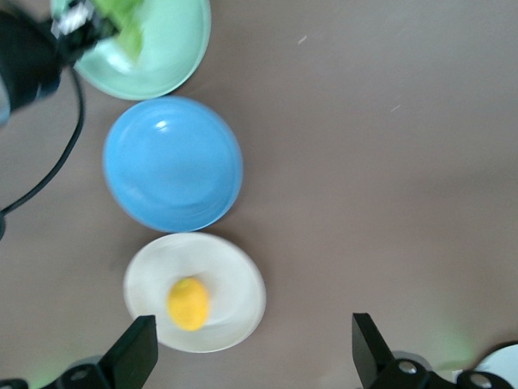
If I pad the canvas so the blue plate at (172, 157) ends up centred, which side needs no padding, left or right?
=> Right
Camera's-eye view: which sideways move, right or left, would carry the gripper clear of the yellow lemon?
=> Right
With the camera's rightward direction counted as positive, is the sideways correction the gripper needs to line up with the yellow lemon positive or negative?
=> Negative
